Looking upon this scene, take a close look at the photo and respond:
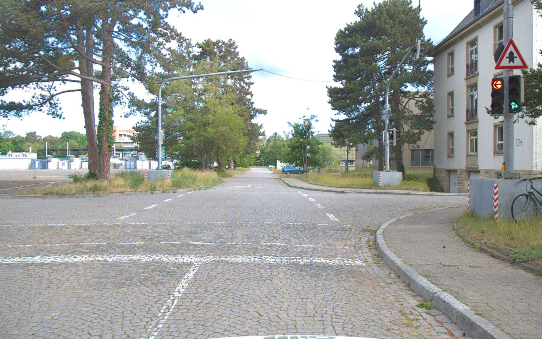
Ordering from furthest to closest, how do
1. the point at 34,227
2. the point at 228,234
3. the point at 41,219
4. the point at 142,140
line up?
1. the point at 142,140
2. the point at 41,219
3. the point at 34,227
4. the point at 228,234

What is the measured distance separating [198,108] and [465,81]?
109 ft

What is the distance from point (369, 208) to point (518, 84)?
646 centimetres

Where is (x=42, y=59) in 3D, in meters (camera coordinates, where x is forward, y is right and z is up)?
(23.42, -11.96, 5.24)

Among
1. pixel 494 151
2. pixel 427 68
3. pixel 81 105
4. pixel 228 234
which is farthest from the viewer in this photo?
pixel 427 68

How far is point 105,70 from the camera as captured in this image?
2682 centimetres

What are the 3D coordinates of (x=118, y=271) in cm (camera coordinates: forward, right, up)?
(675, -232, -147)

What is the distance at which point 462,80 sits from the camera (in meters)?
38.9

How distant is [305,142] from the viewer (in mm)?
52974

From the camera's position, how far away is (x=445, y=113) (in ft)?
140

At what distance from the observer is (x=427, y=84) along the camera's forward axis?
4128 cm

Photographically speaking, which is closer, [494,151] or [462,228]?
[462,228]

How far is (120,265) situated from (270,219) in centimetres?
595

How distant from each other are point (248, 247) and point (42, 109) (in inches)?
1107

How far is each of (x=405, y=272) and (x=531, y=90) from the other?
13242 mm

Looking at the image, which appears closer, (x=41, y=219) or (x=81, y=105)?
(x=41, y=219)

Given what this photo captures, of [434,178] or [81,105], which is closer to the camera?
[81,105]

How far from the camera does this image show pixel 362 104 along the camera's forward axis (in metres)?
44.8

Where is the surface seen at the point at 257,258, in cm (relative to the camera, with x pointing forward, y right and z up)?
(769, -31, -147)

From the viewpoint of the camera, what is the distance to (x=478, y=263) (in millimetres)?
6845

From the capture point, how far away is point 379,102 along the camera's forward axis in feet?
153

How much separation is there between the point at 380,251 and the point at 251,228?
3395mm

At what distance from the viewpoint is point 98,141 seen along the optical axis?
27.3m
